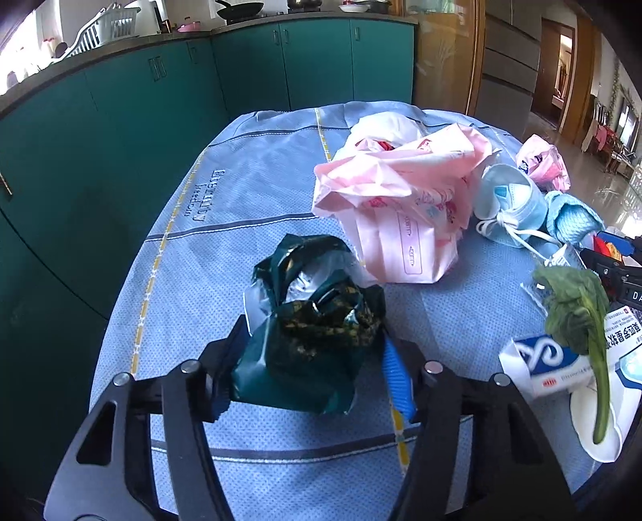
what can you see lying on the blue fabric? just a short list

crumpled wrappers, face masks, a leafy green stalk, white and blue packaging

Given the blue face mask seen at (510, 200) and the crumpled dark green foil wrapper seen at (313, 321), return the one closer to the camera. Use a full sentence.

In the depth comparison of the blue face mask seen at (510, 200) and the crumpled dark green foil wrapper seen at (313, 321), the closer one is the crumpled dark green foil wrapper.

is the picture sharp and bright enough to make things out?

yes, it's well lit and mostly sharp, with strong wide-angle distortion.

Camera-to-blue tablecloth seen at (225, 225) range, in cm? Use a full sentence.

The distance between the lens and the blue tablecloth seen at (225, 225) is 19.3 centimetres.

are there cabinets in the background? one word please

yes

Find the depth of point (480, 292). Give it in cm. Tell me briefly.

In camera coordinates, point (480, 292) has a depth of 13.6 centimetres.

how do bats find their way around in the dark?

many bats use echolocation, making high-pitched calls and listening for the echoes.

